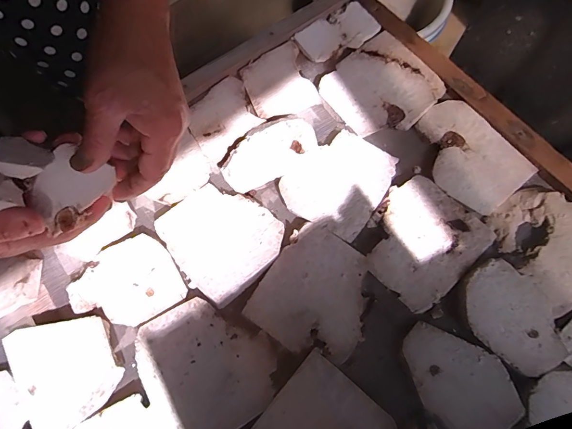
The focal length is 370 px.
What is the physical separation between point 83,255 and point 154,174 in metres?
0.15

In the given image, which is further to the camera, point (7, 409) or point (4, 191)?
point (7, 409)

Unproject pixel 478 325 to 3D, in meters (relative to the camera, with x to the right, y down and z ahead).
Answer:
(0.172, 0.099, 0.338)

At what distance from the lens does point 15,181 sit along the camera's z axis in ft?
0.84

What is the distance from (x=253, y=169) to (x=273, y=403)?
0.22m

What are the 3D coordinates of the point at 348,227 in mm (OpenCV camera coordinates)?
(63, 13, 377)

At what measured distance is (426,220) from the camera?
1.227 feet

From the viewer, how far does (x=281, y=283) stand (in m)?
0.36

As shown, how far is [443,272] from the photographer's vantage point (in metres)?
0.36

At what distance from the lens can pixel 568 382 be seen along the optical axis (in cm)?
31.9

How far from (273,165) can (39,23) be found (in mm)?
276

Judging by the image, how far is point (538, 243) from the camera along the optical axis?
36.3 centimetres

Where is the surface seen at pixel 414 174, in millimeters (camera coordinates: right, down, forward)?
(137, -42, 400)

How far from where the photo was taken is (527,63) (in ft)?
1.23

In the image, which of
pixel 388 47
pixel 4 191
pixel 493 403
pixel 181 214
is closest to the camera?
pixel 4 191

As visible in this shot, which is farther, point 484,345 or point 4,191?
point 484,345

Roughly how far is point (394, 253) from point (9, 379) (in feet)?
1.21

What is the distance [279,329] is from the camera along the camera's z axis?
344mm

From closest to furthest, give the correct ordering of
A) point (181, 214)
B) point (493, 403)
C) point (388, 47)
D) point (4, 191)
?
point (4, 191)
point (493, 403)
point (181, 214)
point (388, 47)

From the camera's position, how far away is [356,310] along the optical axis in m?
0.34

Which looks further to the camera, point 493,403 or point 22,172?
point 493,403

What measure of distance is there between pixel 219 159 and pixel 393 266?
0.21m

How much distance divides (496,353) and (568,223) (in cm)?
14.3
